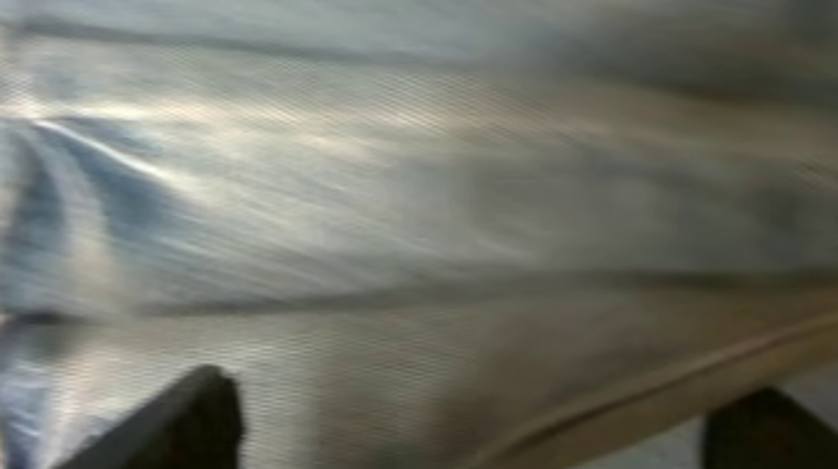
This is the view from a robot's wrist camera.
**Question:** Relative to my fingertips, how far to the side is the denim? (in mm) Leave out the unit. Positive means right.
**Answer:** 5

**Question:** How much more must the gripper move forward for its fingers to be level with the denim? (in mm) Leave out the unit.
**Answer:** 51

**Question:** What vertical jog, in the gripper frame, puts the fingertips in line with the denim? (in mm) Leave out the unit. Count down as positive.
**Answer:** -8

